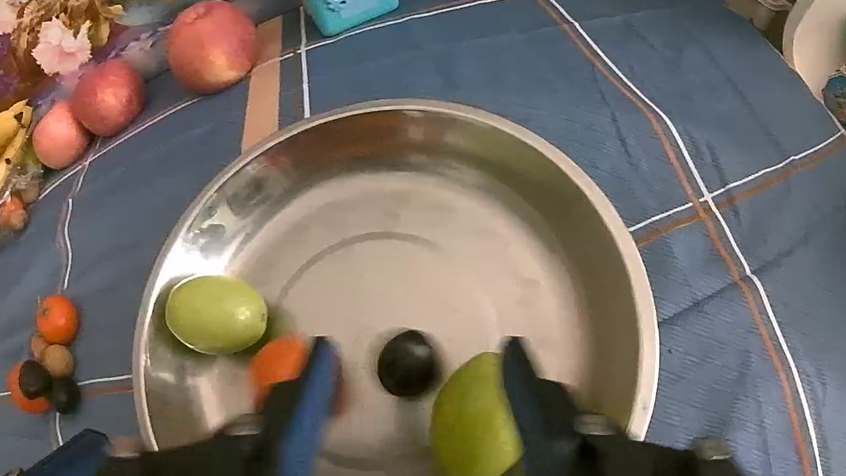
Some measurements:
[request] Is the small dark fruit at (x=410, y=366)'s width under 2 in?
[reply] yep
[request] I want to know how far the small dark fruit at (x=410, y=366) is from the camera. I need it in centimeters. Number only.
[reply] 15.9
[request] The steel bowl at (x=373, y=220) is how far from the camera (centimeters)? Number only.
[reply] 21.0
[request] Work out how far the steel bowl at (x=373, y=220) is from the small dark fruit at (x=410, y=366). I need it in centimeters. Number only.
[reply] 8.1
